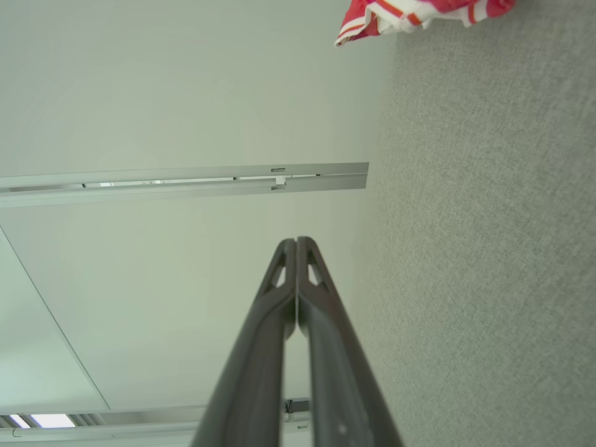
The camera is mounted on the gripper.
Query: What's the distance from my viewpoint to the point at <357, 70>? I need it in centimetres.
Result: The depth is 65.8 cm.
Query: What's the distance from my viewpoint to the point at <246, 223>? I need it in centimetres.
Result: The depth is 83.2 cm.
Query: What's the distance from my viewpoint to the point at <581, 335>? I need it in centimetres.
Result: The depth is 12.5 cm.
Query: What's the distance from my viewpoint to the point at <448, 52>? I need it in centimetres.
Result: The depth is 21.3 cm.
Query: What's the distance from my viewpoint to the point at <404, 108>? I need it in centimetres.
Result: The depth is 28.5 cm.
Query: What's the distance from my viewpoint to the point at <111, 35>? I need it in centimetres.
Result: The depth is 58.5 cm.
